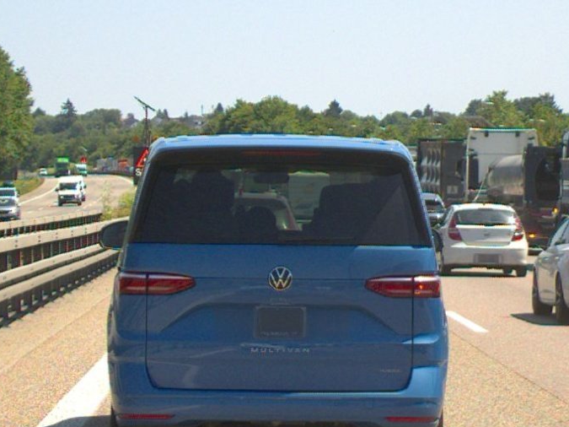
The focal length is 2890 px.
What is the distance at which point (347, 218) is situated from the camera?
15526 mm

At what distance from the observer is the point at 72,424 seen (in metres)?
19.0

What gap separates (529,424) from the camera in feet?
64.6

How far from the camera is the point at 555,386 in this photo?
23.6 meters

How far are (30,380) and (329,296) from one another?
8.82m

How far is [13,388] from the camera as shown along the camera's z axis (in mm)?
22551

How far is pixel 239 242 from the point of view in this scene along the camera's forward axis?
50.2 feet

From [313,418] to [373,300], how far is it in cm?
69

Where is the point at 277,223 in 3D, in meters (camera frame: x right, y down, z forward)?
(-0.04, 0.05, 15.34)

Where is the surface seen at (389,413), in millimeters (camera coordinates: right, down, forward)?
(552, 1038, 15131)

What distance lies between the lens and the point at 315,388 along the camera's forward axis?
15.2 m

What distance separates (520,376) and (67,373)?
3900 millimetres

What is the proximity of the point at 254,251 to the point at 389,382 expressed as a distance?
0.99 metres

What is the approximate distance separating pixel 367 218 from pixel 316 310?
58 centimetres

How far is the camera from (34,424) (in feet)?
62.1

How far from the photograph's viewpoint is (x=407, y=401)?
49.8ft

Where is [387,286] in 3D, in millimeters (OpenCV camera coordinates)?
(541, 383, 15206)
